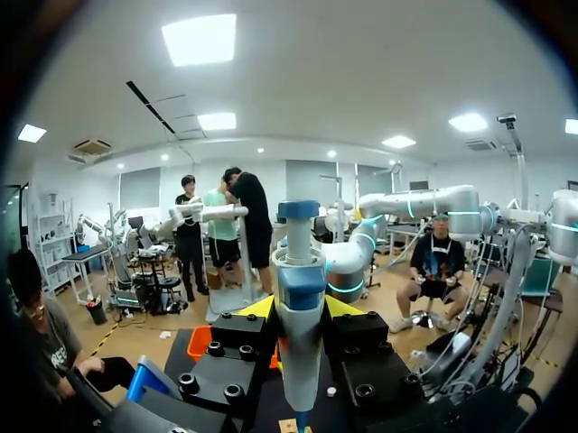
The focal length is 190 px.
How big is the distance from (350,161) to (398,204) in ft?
18.09

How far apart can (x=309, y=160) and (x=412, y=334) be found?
5246 mm

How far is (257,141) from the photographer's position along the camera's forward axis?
3561 millimetres

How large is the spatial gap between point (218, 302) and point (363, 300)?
1.83 meters

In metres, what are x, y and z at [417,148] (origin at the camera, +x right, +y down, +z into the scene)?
(3.072, -1.974, 3.917)

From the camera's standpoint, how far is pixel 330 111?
252.3 cm

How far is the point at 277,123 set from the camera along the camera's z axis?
9.688 ft

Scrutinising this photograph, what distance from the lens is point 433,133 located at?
279.4 cm

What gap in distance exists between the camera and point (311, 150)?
4.46 meters

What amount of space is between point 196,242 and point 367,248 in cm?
236.5

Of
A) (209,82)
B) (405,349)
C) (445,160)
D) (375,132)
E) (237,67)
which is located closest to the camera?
(405,349)

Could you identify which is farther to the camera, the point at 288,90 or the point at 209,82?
the point at 288,90

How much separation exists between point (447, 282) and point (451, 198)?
1.26 metres

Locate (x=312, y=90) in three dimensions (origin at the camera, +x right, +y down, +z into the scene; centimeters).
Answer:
(17.9, -166.1, 193.1)

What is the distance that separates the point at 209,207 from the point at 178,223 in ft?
1.71

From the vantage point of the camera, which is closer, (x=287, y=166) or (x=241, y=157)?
(x=241, y=157)

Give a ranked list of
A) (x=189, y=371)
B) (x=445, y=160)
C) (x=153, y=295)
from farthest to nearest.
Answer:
(x=445, y=160) → (x=153, y=295) → (x=189, y=371)

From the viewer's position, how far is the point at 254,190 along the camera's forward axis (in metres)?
1.85

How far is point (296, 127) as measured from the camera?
3202 mm

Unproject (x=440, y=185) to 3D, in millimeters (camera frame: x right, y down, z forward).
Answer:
(4703, -1322, 4943)

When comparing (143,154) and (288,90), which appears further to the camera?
(143,154)

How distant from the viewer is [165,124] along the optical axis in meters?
2.19

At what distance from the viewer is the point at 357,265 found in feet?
1.45
